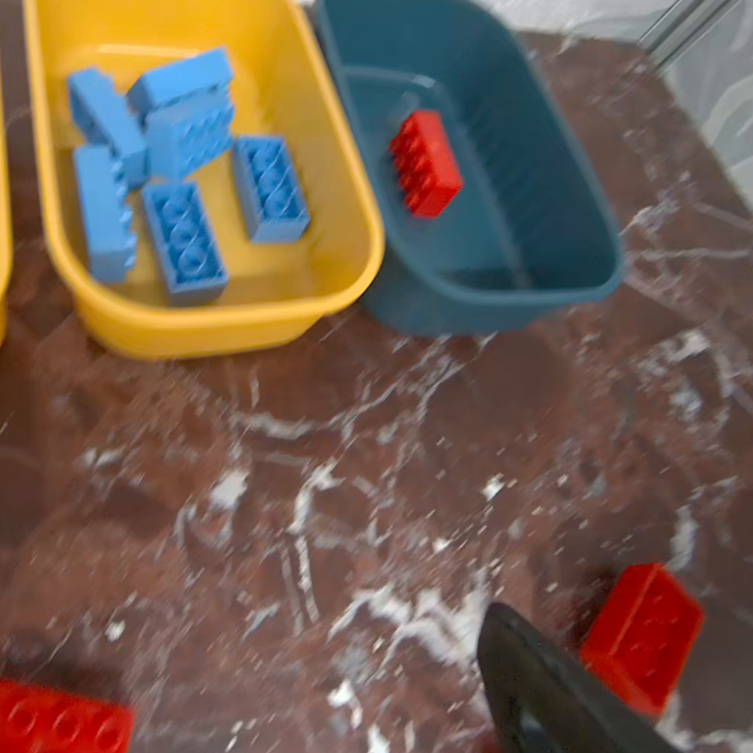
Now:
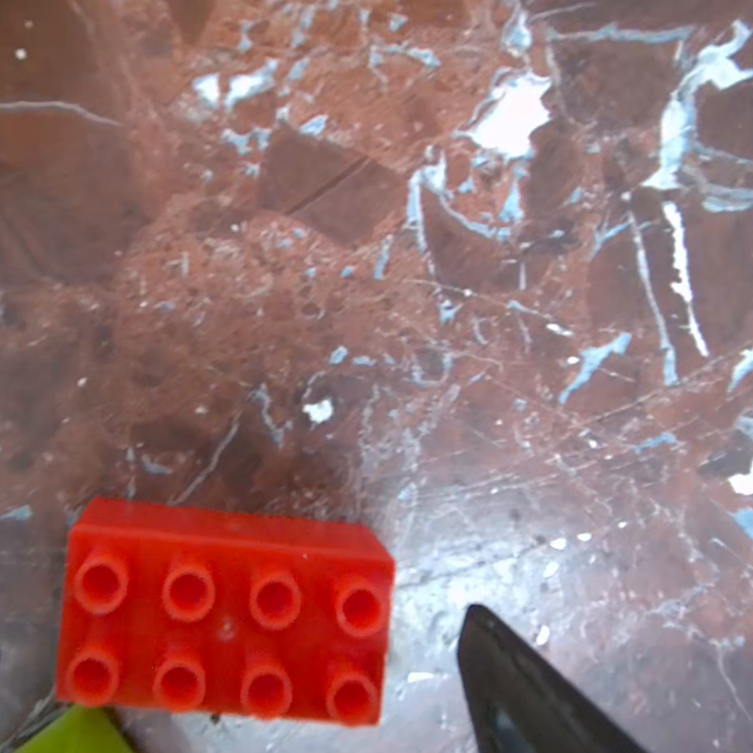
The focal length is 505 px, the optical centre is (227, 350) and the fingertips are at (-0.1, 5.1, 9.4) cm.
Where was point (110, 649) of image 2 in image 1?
out of view
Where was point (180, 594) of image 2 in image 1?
[14, 722]
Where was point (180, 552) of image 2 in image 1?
[21, 701]
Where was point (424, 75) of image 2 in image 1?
[190, 464]
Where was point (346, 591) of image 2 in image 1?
[102, 727]
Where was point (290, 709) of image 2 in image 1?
out of view
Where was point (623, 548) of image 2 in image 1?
[271, 733]
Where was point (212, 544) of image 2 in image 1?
[39, 698]
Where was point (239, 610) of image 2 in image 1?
[43, 734]
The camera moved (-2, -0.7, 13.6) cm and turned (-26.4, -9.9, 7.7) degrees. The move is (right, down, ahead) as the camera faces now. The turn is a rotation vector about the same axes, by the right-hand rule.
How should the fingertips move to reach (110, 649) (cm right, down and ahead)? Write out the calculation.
Match in image 1: out of view, so can't triangulate
Depth ≈ 9.5 cm
Right of the camera ≈ -2.2 cm
Down from the camera ≈ 5.3 cm
From the fingertips = (right, down, depth) − fingertips = (-2.2, 5.3, 9.5) − (-0.1, 5.1, 9.4) = (-2.1, 0.2, 0.1) cm
Between the fingers? maybe
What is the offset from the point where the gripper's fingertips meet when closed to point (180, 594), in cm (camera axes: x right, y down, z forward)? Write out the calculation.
Match in image 1: (14, 722)
Lens distortion: small, but non-square pixels can throw off triangulation
Depth ≈ 9.6 cm
Right of the camera ≈ -0.9 cm
Down from the camera ≈ 4.3 cm
From the fingertips = (right, down, depth) − fingertips = (-0.9, 4.3, 9.6) − (-0.1, 5.1, 9.4) = (-0.8, -0.8, 0.2) cm
Between the fingers? maybe
